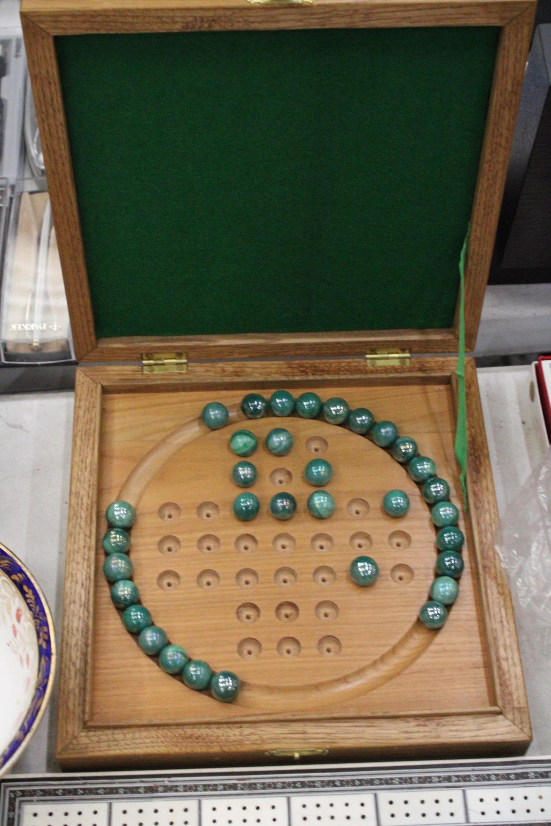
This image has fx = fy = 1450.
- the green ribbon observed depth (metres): 0.883
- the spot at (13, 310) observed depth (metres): 0.953
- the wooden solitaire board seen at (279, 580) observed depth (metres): 0.854
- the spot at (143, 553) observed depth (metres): 0.857
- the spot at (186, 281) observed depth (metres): 0.875
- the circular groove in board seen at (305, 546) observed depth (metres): 0.864
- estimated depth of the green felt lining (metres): 0.831
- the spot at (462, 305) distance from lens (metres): 0.876
